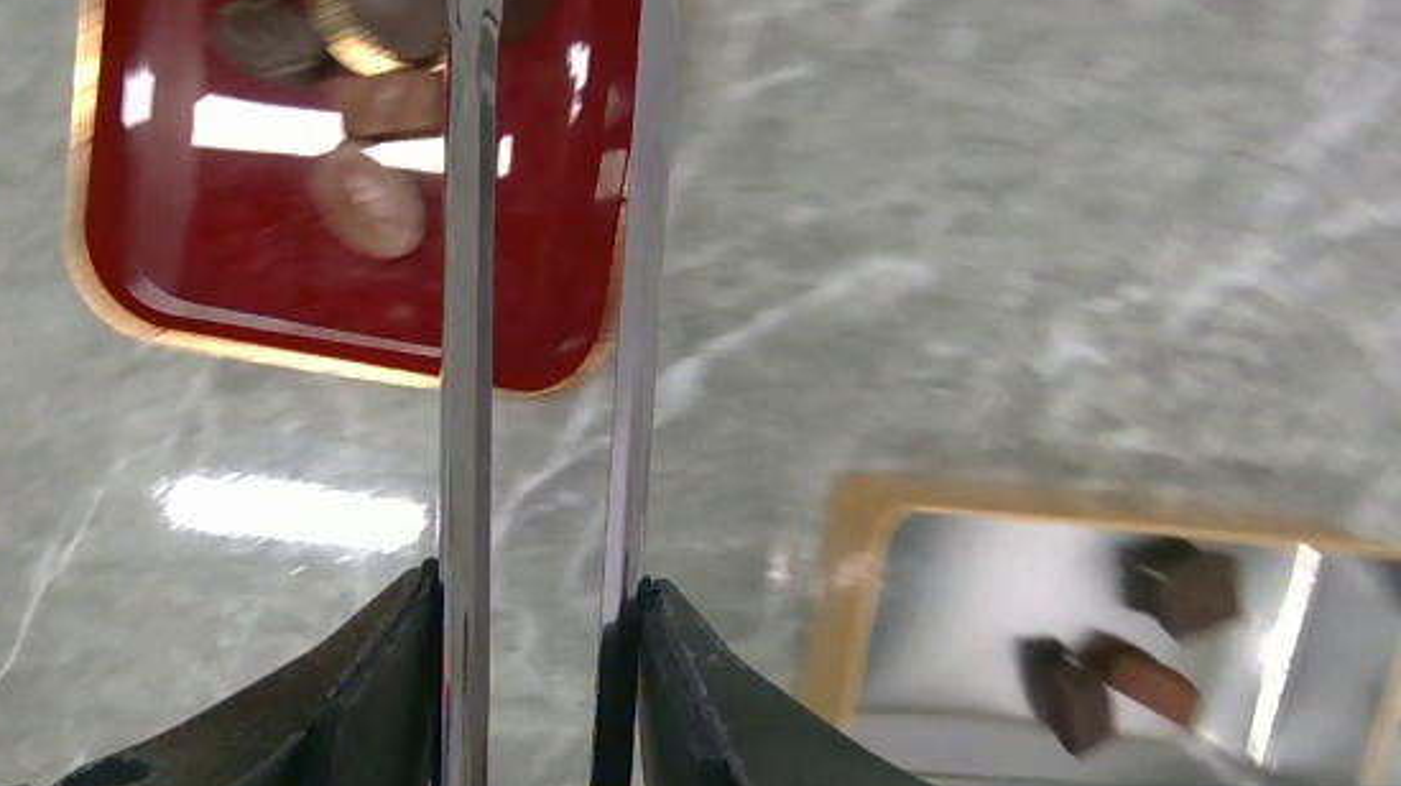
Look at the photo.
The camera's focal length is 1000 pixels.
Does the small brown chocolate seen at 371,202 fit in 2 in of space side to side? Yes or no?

yes

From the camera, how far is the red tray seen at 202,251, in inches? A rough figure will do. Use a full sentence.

The distance between the lens and the red tray seen at 202,251 is 13 in.

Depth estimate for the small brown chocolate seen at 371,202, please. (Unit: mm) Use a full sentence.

Seen from the camera, the small brown chocolate seen at 371,202 lies at a depth of 301 mm.

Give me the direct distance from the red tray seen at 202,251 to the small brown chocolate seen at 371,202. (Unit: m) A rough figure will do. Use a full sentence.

Measured point to point, the red tray seen at 202,251 and the small brown chocolate seen at 371,202 are 0.06 m apart.

